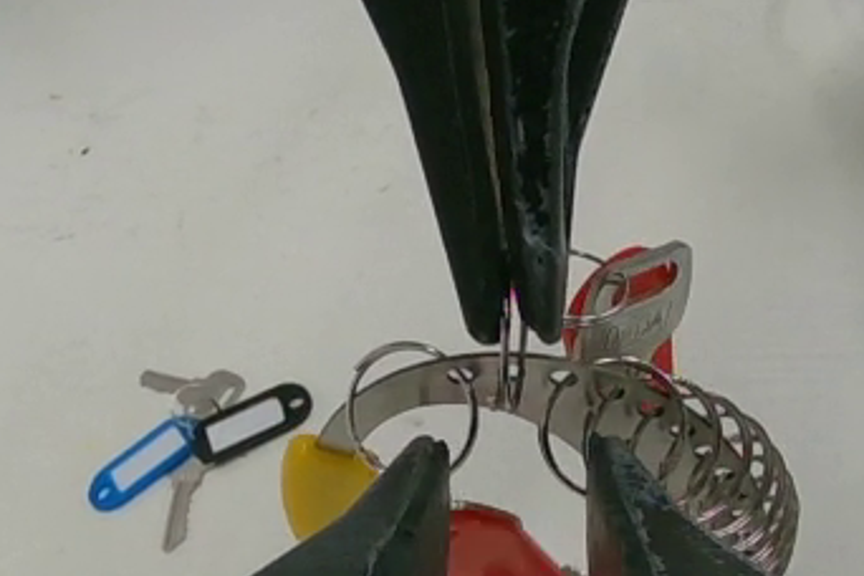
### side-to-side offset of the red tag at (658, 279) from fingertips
About 2.2 cm to the right, I think.

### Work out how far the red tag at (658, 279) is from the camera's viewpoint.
I'd say 16.4 cm.

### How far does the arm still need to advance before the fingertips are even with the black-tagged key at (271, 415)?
Still 13.7 cm.

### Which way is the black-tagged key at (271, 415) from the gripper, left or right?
Left, I think.

